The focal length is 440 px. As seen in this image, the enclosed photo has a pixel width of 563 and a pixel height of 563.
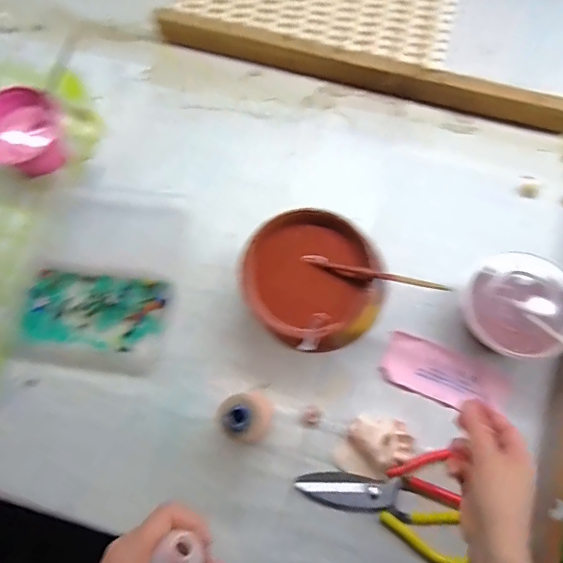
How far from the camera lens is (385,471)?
0.485 metres

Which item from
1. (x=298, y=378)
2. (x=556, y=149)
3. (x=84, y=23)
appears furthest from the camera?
(x=84, y=23)

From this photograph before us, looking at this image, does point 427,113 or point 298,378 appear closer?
point 298,378

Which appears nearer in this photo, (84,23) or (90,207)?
(90,207)

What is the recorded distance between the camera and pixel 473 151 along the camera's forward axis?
58.8cm

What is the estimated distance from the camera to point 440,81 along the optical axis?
1.904 feet

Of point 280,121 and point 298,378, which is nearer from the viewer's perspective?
point 298,378

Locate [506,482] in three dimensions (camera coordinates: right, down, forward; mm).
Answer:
(179, 159, 351)

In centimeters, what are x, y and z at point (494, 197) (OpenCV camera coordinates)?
(27.7, -10.9, 56.1)

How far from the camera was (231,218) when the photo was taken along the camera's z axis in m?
0.595

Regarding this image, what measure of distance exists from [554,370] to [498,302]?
0.388 feet

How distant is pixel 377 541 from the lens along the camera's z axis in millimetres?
475

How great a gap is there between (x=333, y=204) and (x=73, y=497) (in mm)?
453

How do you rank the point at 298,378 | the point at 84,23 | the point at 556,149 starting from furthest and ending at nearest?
the point at 84,23
the point at 556,149
the point at 298,378

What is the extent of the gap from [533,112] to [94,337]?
0.636 m

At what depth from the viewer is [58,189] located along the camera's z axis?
0.596 m

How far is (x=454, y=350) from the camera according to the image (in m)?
0.522

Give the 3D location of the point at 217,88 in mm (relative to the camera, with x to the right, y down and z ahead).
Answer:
(-93, -281, 638)

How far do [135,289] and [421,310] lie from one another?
0.351 metres

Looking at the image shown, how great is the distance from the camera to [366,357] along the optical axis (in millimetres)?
525

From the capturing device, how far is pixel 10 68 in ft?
2.165

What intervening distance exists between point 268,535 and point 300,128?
0.501 m

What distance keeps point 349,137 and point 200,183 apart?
213 mm
